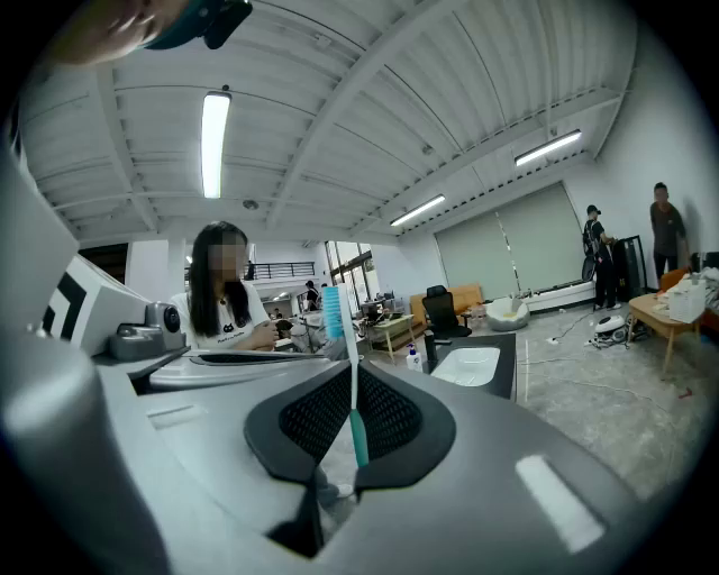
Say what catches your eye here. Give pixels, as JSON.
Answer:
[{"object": "toothbrush", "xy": [356, 427]}]

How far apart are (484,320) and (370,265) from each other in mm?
3858

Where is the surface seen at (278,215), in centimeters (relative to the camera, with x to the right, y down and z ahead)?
(-130.2, -108.1, 249.9)

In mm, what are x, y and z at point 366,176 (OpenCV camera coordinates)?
(128, -1605, 2355)

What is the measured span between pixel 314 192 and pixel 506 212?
4.290 metres

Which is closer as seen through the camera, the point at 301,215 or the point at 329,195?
the point at 329,195

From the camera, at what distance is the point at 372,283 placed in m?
5.840

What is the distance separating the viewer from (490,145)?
160.5 centimetres

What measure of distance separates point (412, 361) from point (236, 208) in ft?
10.341

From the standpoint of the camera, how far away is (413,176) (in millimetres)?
2500

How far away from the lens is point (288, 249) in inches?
234.96

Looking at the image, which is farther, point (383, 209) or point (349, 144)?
point (383, 209)

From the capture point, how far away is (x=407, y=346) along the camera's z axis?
3594 millimetres

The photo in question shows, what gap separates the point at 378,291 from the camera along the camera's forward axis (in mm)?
5869

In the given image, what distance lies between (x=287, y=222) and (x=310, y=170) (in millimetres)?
1434

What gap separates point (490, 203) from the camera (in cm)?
327.2

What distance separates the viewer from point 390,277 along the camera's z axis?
585.9 cm

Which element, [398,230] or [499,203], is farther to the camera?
[398,230]
